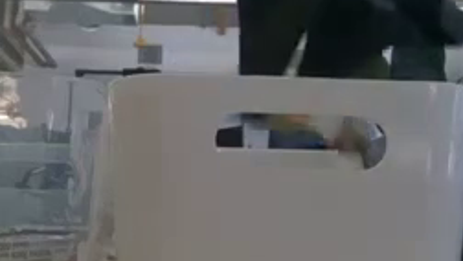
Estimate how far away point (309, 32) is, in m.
0.32
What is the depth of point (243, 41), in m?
0.28
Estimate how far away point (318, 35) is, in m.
0.31
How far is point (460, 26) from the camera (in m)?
0.31
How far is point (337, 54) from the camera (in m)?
0.29
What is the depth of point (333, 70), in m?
0.29
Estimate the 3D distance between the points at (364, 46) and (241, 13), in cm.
6.1
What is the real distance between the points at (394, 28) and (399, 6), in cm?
4.0
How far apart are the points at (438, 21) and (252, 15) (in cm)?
9.8
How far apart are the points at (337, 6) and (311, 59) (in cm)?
3.3
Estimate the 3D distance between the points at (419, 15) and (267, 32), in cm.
11.2
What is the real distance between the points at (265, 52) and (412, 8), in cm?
10.8
